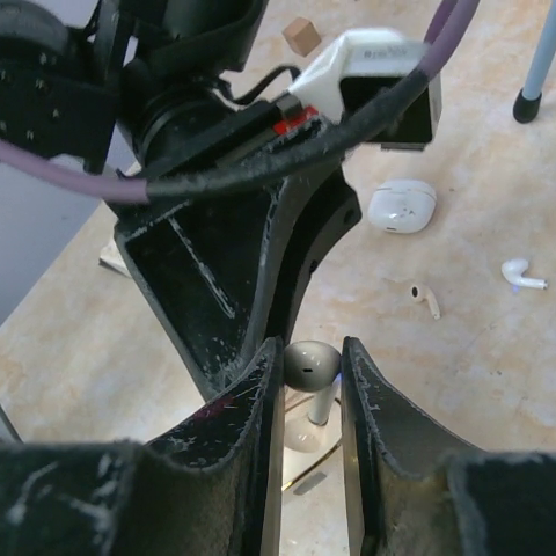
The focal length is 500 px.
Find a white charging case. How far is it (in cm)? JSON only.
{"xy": [403, 199], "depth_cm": 39.5}
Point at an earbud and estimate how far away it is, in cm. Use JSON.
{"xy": [516, 266], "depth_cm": 33.8}
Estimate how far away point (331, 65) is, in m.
0.220
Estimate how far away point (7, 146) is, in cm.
19.2
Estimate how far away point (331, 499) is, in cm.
32.6
